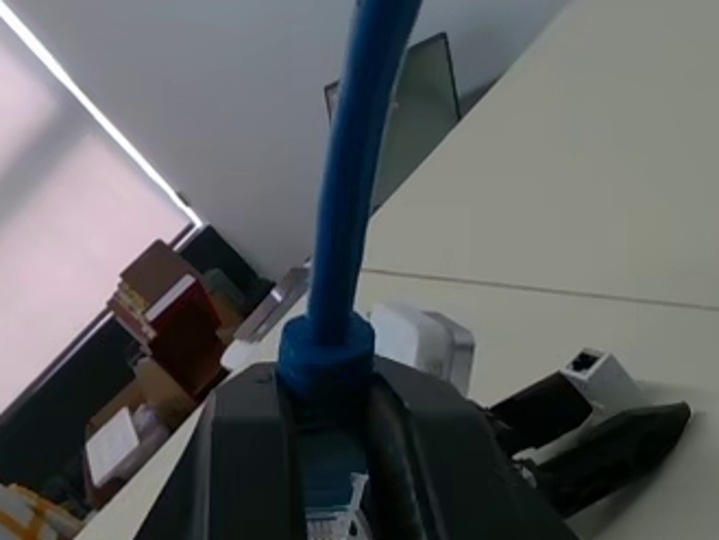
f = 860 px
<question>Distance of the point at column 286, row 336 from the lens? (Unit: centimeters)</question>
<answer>From the lens, the point at column 286, row 336 is about 9.2 centimeters away.</answer>
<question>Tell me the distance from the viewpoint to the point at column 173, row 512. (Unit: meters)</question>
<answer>The point at column 173, row 512 lies at roughly 0.068 meters from the camera.</answer>
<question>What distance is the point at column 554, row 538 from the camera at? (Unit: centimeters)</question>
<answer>The point at column 554, row 538 is at a depth of 6.8 centimeters.</answer>
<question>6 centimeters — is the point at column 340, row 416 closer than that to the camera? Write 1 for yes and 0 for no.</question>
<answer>0</answer>
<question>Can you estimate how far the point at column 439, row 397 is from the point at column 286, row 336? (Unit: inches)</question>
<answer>Taking depth into account, the point at column 286, row 336 and the point at column 439, row 397 are 0.7 inches apart.</answer>
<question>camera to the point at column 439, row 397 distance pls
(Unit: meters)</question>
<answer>The camera is separated from the point at column 439, row 397 by 0.084 meters.</answer>
